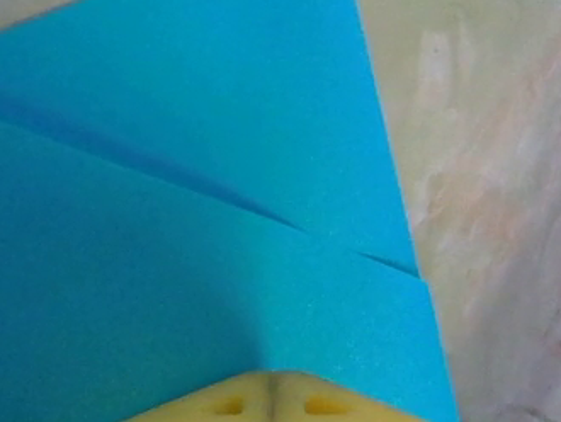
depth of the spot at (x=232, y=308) about 8.6 cm
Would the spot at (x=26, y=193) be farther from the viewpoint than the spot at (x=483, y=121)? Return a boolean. false
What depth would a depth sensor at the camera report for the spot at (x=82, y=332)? about 7.0 cm
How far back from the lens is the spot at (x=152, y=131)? about 7.3 cm
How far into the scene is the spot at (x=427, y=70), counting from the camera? about 12.1 cm
